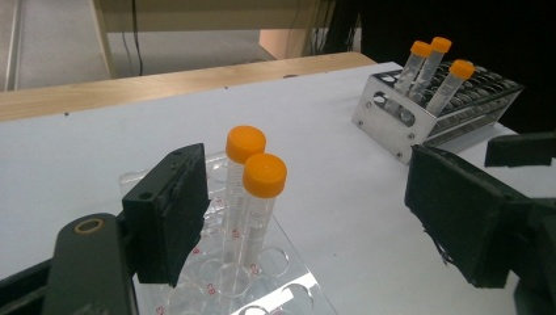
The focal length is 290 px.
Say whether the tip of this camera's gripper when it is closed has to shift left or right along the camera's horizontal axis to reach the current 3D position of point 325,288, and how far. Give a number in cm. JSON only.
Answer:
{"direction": "right", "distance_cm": 2.8}

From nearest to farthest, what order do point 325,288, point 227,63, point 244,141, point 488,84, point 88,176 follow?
point 244,141 < point 325,288 < point 88,176 < point 488,84 < point 227,63

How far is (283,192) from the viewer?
0.289m

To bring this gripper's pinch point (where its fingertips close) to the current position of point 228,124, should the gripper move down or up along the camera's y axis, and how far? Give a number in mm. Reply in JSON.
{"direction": "up", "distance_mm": 44}

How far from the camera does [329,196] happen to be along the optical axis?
29.6 centimetres

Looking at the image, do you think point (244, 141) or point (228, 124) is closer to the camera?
point (244, 141)

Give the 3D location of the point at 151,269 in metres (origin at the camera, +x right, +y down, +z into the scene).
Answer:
(-0.031, 0.028, 0.070)

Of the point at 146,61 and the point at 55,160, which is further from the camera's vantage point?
the point at 146,61

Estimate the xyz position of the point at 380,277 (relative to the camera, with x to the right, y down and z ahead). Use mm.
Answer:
(86, 100, 236)

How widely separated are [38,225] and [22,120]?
14.9 cm

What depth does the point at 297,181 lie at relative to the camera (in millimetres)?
303

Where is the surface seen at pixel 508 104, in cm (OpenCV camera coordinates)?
(35.5, -8.2, 43.5)

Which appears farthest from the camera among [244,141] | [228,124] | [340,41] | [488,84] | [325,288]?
[340,41]

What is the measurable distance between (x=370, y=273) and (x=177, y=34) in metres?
2.414

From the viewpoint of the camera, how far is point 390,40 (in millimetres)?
1310

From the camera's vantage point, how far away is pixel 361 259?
246mm

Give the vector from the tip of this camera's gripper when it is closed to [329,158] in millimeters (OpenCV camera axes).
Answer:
(52, -1, 230)

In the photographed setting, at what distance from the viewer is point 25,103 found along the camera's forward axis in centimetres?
35.3

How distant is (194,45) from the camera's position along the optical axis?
2.129 meters

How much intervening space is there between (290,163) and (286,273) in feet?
0.583

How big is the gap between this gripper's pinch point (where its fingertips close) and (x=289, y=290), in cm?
7.7

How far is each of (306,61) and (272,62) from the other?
0.255 ft

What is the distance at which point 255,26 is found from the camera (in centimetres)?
160.7

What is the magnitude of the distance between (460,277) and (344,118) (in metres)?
0.239

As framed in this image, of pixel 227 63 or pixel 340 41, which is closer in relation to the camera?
pixel 340 41

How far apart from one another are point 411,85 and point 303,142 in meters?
0.152

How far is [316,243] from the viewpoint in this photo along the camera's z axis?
0.250 metres
